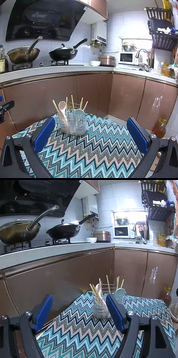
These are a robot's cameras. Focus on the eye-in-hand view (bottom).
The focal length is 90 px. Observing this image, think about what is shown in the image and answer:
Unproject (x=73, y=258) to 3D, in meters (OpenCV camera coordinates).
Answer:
(-0.085, -0.062, 0.507)

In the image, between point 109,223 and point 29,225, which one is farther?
point 109,223

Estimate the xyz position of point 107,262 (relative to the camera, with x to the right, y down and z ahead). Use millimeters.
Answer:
(194, -68, 961)

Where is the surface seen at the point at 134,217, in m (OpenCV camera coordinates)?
(0.875, -0.963, 1.353)

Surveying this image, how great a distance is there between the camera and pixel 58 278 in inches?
16.87

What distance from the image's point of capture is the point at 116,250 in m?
1.143

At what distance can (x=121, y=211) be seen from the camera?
1.415 meters

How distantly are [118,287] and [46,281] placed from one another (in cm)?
111.3

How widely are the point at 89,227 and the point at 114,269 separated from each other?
0.930 m

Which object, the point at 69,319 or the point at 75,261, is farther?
the point at 75,261

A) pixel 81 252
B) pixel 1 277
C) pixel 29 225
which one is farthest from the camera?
pixel 81 252

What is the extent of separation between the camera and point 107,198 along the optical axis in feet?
4.741

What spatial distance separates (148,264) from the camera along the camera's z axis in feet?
3.133

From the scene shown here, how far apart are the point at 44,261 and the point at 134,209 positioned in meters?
1.770

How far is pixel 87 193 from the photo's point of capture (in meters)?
1.084

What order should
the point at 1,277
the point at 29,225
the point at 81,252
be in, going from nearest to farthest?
the point at 1,277 → the point at 29,225 → the point at 81,252

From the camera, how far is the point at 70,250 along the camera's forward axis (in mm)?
470

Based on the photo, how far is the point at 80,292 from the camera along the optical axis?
2.002 feet

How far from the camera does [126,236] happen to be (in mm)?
1480

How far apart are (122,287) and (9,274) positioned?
4.224 feet

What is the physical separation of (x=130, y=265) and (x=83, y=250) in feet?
2.569

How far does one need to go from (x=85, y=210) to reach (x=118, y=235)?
0.755m

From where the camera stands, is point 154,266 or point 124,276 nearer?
point 154,266
